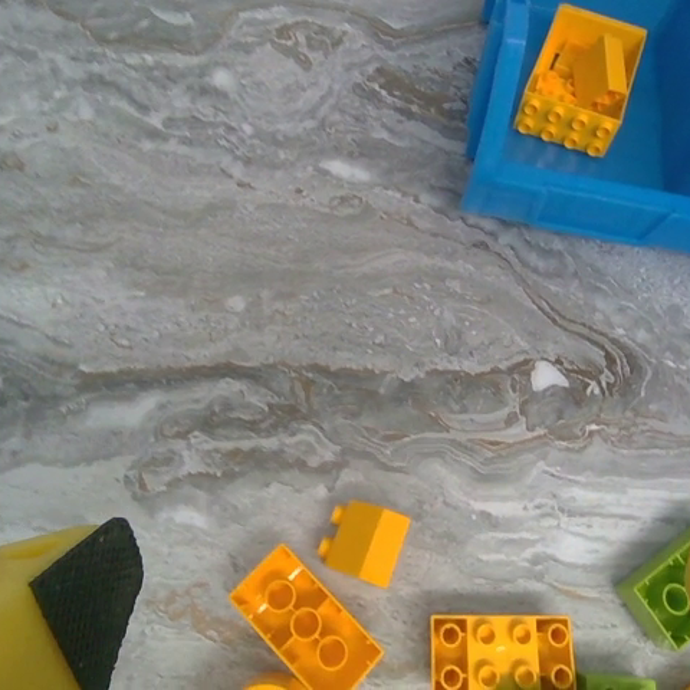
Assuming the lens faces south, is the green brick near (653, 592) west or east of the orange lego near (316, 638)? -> West.
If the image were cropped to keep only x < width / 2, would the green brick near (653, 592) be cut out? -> Yes.
